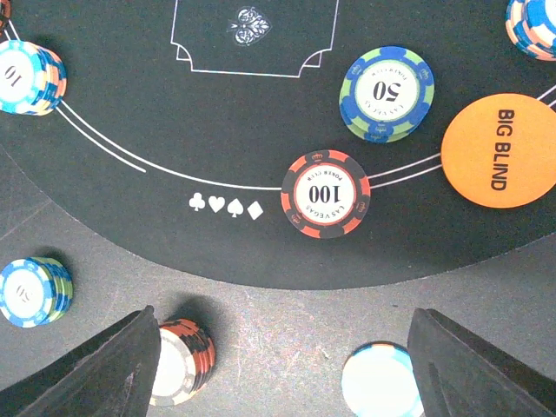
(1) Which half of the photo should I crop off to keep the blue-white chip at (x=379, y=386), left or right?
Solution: left
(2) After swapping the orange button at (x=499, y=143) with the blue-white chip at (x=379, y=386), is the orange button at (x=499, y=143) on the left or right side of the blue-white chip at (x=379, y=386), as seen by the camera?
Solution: left
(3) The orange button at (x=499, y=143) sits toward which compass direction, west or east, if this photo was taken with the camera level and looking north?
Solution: east
